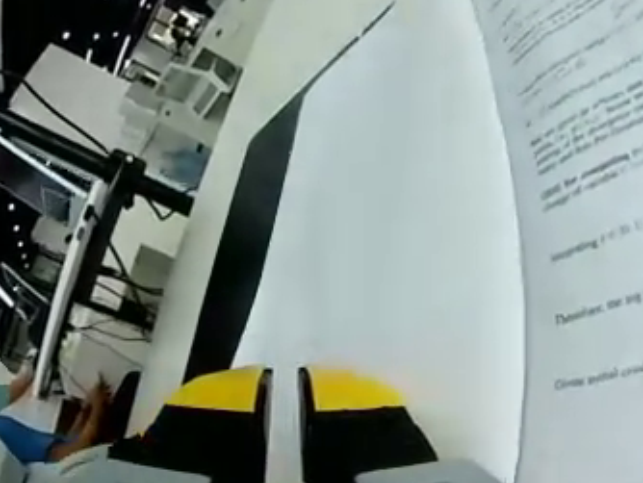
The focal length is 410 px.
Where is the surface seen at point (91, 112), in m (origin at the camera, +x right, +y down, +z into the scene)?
(-2.444, -1.339, 3.676)

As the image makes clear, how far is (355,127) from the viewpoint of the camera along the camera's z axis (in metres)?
0.230

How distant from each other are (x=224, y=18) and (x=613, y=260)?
2.945 meters

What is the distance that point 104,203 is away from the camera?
1.410ft

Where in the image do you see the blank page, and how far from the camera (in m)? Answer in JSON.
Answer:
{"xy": [393, 224], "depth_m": 0.166}

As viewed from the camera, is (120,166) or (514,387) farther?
(120,166)

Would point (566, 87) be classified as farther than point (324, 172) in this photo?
No

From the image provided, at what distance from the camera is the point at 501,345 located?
10.1 centimetres

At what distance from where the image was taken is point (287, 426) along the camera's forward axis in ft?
0.568

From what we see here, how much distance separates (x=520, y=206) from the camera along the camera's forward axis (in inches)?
4.37

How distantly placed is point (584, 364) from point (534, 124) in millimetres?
75

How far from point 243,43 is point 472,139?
271.7 centimetres

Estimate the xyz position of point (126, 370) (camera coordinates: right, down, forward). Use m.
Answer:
(-0.808, 0.573, 1.529)

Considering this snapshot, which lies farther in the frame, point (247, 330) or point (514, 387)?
point (247, 330)

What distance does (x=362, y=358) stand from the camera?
151 millimetres

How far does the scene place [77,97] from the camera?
11.897 ft

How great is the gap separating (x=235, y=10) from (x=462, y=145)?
2.629 m

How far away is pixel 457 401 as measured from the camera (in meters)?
0.106
